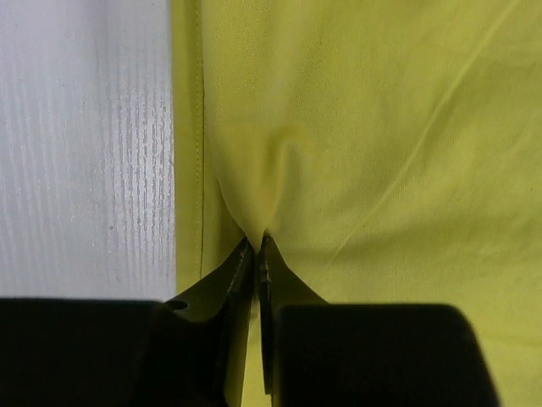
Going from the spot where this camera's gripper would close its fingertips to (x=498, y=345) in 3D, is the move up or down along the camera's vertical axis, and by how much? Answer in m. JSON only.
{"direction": "down", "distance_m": 0.051}

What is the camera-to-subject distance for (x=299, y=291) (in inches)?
3.47

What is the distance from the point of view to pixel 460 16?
0.113 metres

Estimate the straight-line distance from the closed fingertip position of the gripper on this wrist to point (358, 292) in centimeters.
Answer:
5.1

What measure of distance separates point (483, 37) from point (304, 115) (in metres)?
0.068

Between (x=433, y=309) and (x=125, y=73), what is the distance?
0.128 metres

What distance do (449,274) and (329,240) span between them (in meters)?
0.058

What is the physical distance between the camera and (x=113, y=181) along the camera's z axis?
136mm

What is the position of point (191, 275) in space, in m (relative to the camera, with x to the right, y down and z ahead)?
(-0.036, 0.030, 0.150)

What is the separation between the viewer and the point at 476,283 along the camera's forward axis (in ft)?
0.490

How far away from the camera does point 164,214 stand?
0.141 m

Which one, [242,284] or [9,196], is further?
[9,196]

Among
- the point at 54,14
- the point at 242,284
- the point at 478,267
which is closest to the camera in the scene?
the point at 242,284

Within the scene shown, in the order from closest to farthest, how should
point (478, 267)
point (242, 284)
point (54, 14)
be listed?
point (242, 284)
point (54, 14)
point (478, 267)

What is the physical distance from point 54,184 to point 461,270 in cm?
17.8

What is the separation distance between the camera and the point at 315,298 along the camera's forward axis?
0.277 ft

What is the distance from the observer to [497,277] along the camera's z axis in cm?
14.8

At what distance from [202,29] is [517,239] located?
0.501 ft

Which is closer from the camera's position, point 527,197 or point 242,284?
point 242,284

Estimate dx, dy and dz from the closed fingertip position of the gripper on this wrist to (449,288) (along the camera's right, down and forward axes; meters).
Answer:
(0.088, 0.020, 0.001)

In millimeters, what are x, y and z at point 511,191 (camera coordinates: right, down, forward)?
(99, -7, 135)

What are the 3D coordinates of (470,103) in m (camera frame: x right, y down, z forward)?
(0.075, -0.039, 0.124)

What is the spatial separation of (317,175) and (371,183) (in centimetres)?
2.2

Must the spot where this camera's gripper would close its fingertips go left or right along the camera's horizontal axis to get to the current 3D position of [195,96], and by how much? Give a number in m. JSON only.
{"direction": "left", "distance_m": 0.022}

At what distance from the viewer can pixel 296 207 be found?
13.5cm

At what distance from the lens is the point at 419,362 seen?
0.102 feet

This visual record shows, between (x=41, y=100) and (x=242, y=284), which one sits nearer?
(x=242, y=284)
